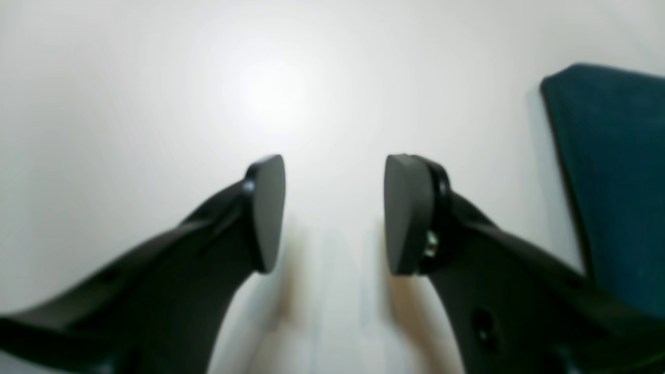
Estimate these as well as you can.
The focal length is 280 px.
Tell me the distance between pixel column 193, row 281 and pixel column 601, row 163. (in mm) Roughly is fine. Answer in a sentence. I'd say 204 millimeters.
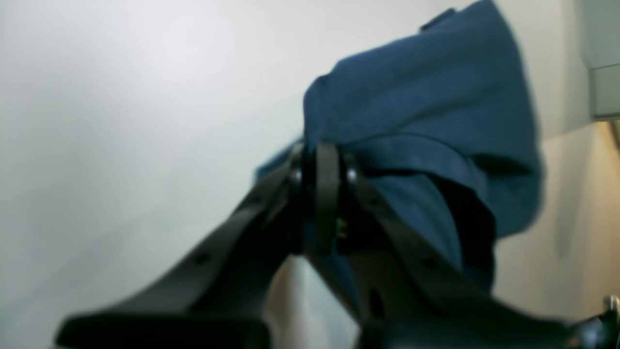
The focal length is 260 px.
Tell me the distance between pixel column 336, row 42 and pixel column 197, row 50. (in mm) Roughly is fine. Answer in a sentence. I'd say 93 millimeters.
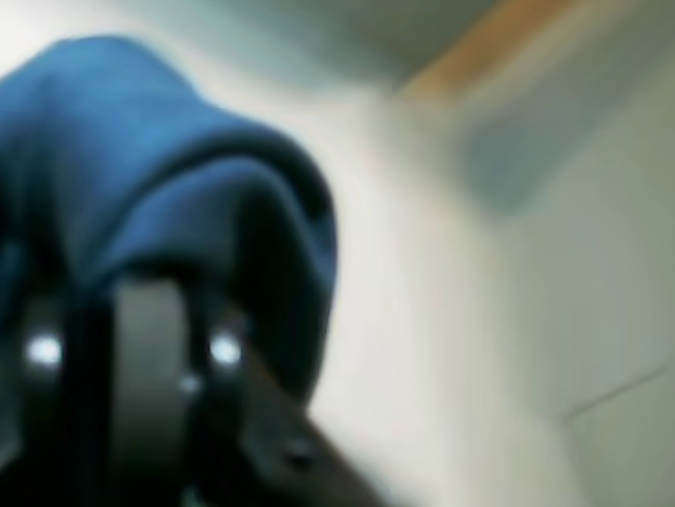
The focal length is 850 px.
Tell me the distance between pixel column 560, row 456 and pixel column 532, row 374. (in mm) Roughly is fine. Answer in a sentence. I'd say 67 millimeters.
